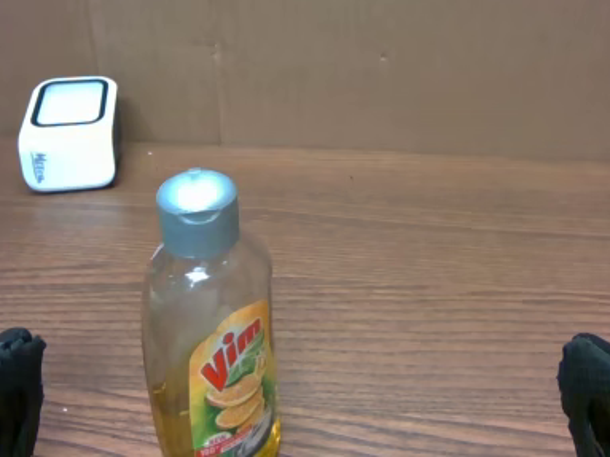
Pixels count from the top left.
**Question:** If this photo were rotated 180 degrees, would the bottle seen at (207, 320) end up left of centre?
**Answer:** No.

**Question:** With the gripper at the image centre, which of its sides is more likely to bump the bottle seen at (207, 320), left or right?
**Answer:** Left.

